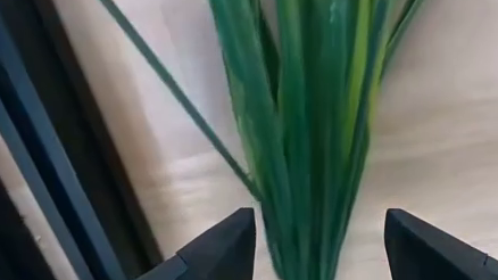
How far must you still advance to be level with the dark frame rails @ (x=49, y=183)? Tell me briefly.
Looks like 0.7 inches.
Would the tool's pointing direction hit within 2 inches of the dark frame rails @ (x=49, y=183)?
no
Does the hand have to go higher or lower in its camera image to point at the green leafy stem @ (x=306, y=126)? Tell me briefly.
Direction: up.
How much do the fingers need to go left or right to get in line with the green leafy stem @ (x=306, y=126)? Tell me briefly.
Close to 0.2 inches left.
